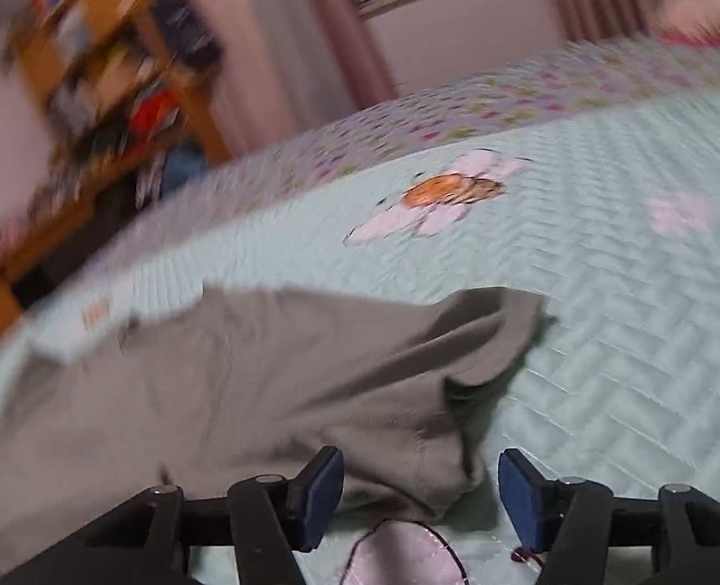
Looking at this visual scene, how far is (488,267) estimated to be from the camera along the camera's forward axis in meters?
0.26

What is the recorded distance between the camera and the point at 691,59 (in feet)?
1.69

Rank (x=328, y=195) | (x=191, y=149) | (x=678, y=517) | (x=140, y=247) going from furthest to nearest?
(x=191, y=149)
(x=140, y=247)
(x=328, y=195)
(x=678, y=517)

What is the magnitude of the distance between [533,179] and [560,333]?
187mm

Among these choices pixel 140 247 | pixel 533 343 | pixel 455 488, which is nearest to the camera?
pixel 455 488

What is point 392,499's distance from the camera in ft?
0.46

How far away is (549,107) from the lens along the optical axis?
51.5cm

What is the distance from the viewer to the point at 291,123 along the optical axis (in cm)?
213.9

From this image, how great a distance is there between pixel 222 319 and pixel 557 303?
23.7 centimetres

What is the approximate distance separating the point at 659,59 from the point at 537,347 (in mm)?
652

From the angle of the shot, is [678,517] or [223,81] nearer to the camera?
[678,517]

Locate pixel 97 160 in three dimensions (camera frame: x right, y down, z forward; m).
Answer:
(-1.318, -0.678, 2.098)

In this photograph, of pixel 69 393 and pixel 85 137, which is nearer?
pixel 69 393

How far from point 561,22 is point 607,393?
2.08 m

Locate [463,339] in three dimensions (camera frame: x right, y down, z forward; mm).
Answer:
(41, 18, 189)

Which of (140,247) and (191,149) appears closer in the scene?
(140,247)

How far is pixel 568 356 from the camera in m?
0.17

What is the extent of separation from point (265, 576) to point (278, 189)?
2.418 ft

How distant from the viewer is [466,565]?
116mm

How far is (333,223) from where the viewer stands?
0.45 m

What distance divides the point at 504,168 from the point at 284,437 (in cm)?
29.7

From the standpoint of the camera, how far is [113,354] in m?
0.41

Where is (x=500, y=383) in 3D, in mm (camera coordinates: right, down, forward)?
(55, 35, 181)
